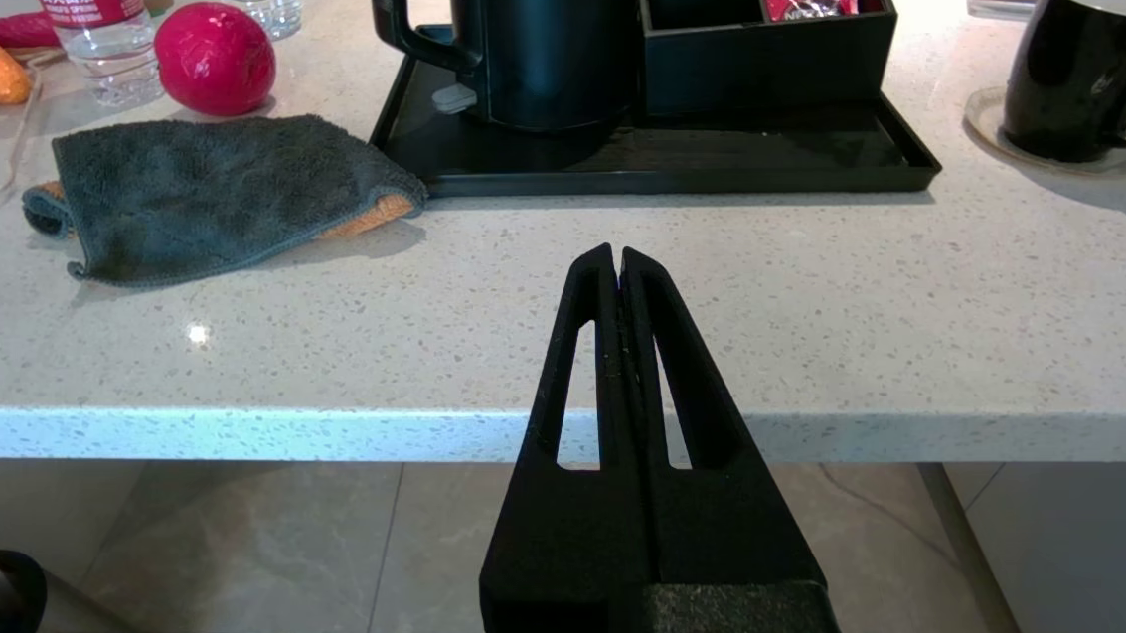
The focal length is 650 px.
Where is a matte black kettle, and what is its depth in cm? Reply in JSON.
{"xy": [541, 55], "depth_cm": 42.6}
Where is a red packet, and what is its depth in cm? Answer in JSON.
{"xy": [796, 3], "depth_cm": 47.8}
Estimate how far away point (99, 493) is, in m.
1.224
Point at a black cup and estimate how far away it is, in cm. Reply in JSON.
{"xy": [1105, 58], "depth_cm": 37.4}
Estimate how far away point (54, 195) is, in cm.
37.5
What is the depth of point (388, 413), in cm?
30.0
